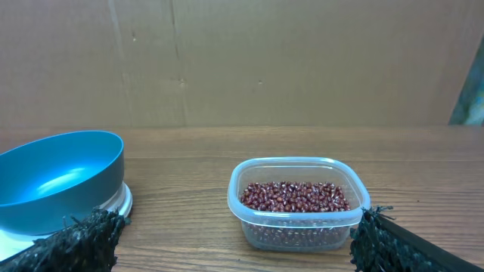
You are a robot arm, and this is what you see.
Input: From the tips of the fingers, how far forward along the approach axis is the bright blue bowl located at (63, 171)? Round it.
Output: approx. 24 cm
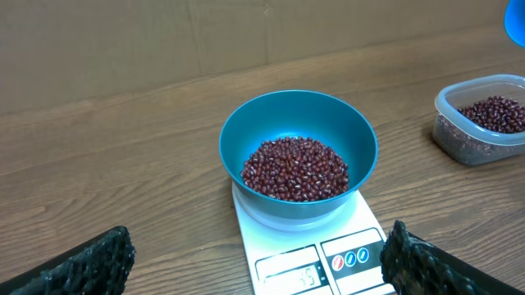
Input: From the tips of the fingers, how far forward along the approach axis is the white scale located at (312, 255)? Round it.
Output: approx. 13 cm
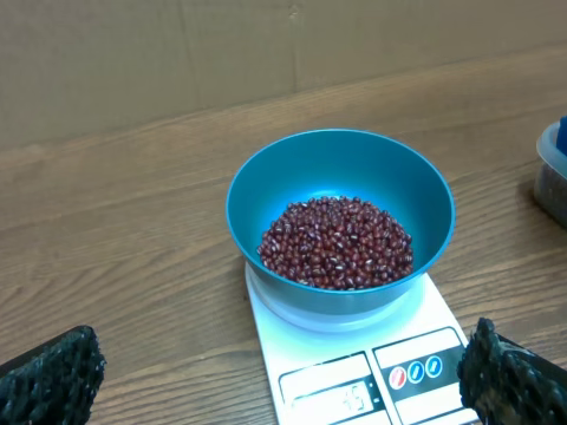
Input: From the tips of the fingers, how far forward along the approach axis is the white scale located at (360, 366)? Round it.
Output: approx. 13 cm
